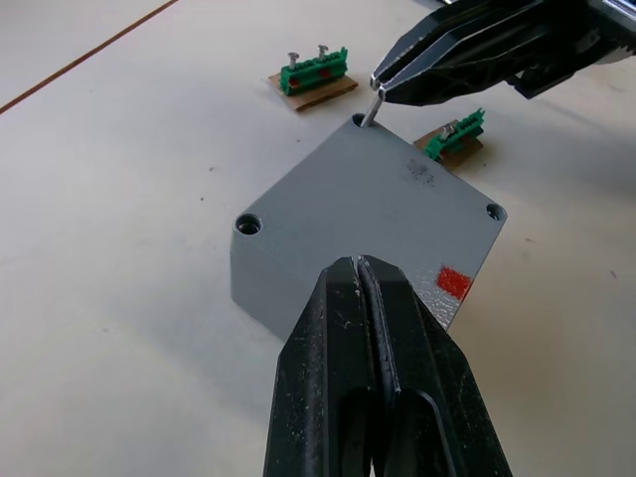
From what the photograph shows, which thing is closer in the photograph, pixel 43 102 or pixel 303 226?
pixel 303 226

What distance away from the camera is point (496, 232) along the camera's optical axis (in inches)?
5.57

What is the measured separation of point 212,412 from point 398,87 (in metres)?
0.139

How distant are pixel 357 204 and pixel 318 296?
0.066m

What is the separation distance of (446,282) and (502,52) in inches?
3.44

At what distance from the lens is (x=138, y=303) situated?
0.514 feet

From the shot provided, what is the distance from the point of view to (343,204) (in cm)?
13.4

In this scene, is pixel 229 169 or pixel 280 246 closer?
pixel 280 246

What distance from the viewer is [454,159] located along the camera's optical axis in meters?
0.234

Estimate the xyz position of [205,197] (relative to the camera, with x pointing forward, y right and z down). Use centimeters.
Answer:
(18.8, -5.4, -2.0)

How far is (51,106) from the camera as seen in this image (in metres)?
0.195

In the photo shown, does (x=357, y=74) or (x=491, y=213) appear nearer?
(x=491, y=213)

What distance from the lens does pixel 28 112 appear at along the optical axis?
19.1 centimetres

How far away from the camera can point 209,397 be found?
14.5cm

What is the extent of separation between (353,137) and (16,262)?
0.142 meters

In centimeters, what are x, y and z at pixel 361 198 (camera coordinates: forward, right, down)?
(13.7, 1.5, -1.4)

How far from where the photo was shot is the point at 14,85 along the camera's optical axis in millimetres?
197

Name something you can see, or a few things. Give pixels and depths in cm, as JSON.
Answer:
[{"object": "lid", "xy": [369, 199], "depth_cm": 13.8}, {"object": "small screw", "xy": [372, 112], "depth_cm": 15.2}]
